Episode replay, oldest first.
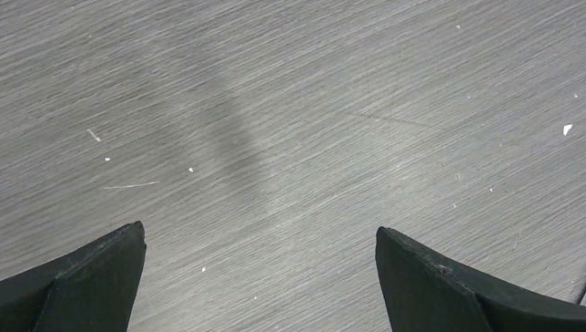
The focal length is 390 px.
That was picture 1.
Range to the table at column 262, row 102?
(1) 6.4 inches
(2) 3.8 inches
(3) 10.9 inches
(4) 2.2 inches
3
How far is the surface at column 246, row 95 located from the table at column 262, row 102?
0.5 inches
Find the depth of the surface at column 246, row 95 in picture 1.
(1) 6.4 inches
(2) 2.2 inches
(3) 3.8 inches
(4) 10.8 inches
4
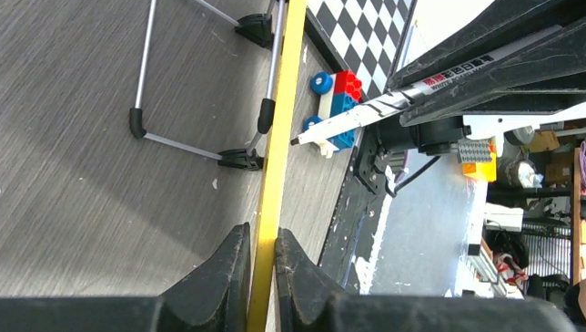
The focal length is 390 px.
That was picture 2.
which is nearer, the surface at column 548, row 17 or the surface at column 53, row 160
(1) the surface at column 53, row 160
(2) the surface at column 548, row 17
2
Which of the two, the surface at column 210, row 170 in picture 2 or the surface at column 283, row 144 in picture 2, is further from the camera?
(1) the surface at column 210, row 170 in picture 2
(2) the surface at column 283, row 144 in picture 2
1
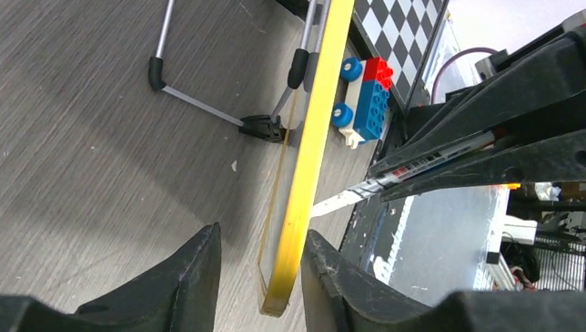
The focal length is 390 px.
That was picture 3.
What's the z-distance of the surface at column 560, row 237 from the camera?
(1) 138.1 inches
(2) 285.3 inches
1
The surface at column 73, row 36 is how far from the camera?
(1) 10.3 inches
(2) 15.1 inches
1
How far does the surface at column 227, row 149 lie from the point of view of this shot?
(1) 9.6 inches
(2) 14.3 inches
2
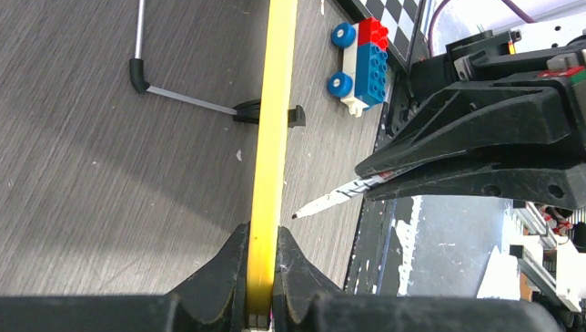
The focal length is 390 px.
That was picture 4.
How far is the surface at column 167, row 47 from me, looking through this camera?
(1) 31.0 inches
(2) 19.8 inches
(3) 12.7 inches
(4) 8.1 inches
3
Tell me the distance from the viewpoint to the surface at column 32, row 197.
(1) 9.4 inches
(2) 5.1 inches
1
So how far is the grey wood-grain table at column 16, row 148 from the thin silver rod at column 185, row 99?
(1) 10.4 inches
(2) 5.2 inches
2
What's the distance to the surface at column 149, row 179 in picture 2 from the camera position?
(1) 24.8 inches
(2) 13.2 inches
2
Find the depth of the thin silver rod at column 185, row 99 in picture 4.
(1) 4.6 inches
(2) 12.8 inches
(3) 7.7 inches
2
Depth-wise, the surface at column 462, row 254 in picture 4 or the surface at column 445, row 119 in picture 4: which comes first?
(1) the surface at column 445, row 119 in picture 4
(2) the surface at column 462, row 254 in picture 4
1
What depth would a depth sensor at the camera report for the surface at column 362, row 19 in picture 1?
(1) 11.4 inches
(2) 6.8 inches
1
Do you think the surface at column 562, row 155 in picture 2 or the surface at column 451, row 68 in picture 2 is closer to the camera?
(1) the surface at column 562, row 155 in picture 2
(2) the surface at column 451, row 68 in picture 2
2
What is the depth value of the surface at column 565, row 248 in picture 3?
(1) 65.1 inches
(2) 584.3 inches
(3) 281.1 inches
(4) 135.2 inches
4
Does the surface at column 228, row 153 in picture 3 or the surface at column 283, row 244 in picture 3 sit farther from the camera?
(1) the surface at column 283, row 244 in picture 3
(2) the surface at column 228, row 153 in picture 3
2
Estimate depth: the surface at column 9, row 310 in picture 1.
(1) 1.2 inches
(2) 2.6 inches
2
